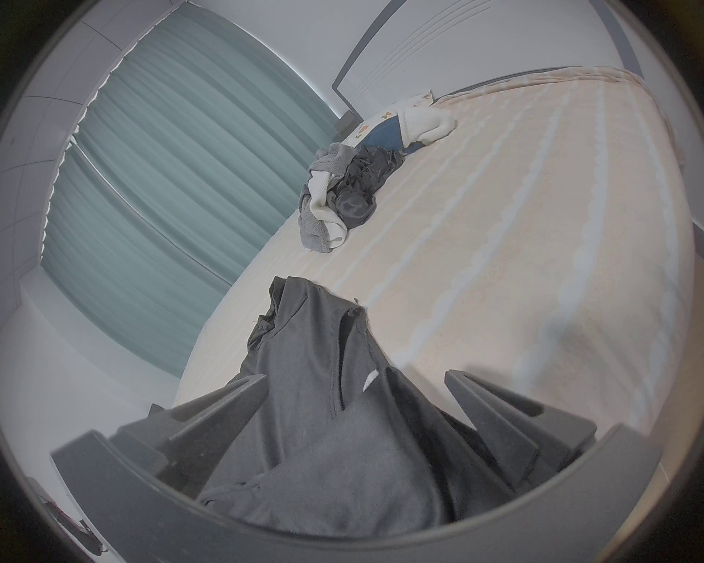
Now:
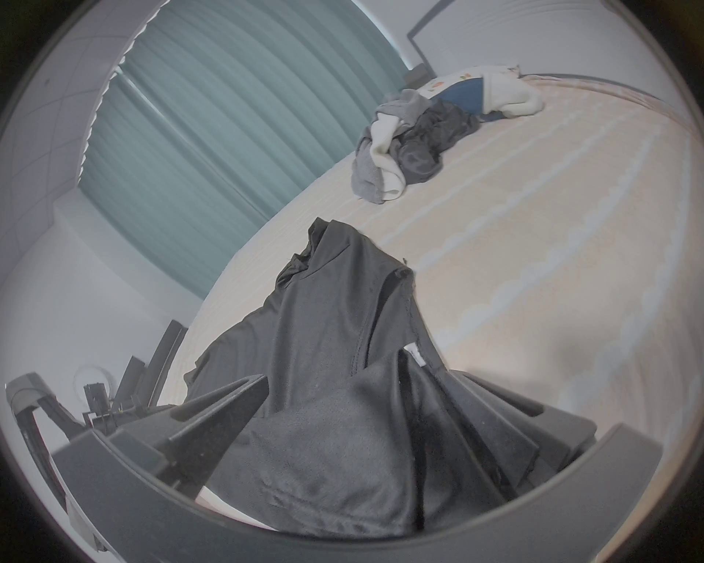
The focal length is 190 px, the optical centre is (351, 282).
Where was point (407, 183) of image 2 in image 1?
[348, 228]
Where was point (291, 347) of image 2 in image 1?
[273, 404]
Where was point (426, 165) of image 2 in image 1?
[361, 209]
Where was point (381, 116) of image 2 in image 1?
[314, 173]
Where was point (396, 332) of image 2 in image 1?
[361, 365]
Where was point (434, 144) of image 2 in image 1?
[366, 188]
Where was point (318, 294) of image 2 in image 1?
[288, 349]
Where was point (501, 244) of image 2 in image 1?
[432, 262]
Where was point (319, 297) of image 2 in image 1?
[289, 351]
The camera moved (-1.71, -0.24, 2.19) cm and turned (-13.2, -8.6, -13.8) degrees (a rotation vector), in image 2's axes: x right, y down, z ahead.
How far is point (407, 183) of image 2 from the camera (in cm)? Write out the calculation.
Match in image 1: (348, 228)
Lens distortion: too large to triangulate
Depth by eye ≈ 29.8 cm
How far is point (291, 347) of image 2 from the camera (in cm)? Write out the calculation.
Match in image 1: (273, 404)
Lens distortion: too large to triangulate
Depth by eye ≈ 21.5 cm
